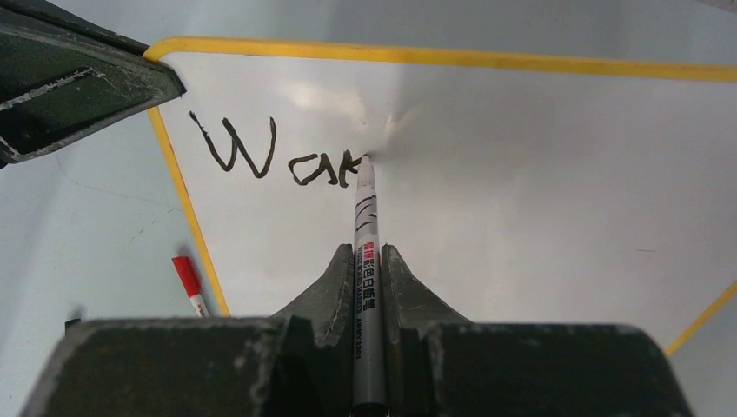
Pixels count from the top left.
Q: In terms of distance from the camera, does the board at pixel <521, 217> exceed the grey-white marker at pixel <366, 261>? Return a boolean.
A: true
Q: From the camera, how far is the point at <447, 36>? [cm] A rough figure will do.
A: about 40 centimetres
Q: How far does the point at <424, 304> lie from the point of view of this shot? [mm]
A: about 86 millimetres
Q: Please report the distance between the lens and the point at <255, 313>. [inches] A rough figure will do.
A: about 12 inches
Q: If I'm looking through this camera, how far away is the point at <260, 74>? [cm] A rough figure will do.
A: about 17 centimetres
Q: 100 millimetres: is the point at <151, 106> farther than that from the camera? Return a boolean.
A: true
